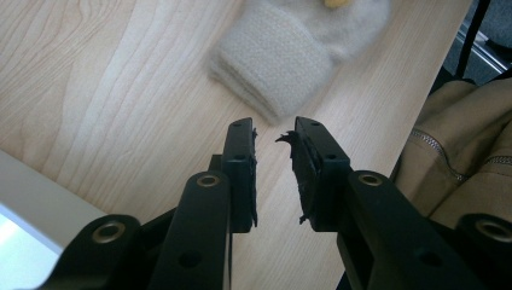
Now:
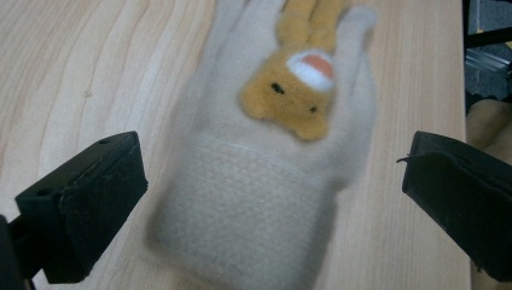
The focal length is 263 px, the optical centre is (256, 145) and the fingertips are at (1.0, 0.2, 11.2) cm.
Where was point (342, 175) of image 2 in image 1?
[341, 52]
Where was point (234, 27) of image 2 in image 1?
out of view
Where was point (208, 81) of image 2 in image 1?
out of view
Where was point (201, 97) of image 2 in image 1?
out of view
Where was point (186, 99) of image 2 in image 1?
out of view
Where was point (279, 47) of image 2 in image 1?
out of view
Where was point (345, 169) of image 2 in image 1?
[345, 49]
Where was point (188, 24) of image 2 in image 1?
out of view
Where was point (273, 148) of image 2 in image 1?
[299, 18]
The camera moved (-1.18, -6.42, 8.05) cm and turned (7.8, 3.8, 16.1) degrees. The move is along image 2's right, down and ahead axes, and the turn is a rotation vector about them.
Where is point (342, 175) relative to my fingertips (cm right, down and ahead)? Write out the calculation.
In image 1: (341, 52)
Lens distortion: small
Corrected for the turn = (341, 52) rotated by (-7.8, -3.8, -16.1) degrees = (297, 75)
Disparity in y = 75 - 175 = -100 px
Pixels from centre = 75 - 145 = -70 px
Depth = (focal length * move down - pixels from centre * move ahead) / disparity = (263 * (-6.42) - (-70) * 8.05) / (-100) = (-1688.46 - (-563.5)) / (-100) = -1124.96 / (-100) = 11.2 cm
Right of the camera = (x - centre x) * depth / focal length = (342 - 256) * 11.2 / 263 = 3.7 cm
Down from the camera = (y - centre y) * depth / focal length = (175 - 145) * 11.2 / 263 = 1.3 cm
From the fingertips = (right, down, depth) - fingertips = (3.7, 1.3, 11.2) - (1.0, 0.2, 11.2) = (2.7, 1.1, 0.0) cm
Between the fingers? maybe
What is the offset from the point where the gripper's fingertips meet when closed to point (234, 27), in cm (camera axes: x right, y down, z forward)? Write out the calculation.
In image 1: out of view, so can't triangulate
Estimated depth ≈ 14.2 cm
Right of the camera = (x - centre x) * depth / focal length = (234 - 256) * 14.2 / 263 = -1.2 cm
Down from the camera = (y - centre y) * depth / focal length = (27 - 145) * 14.2 / 263 = -6.4 cm
From the fingertips = (right, down, depth) - fingertips = (-1.2, -6.4, 14.2) - (1.0, 0.2, 11.2) = (-2.2, -6.6, 3.0) cm
Between the fingers? no
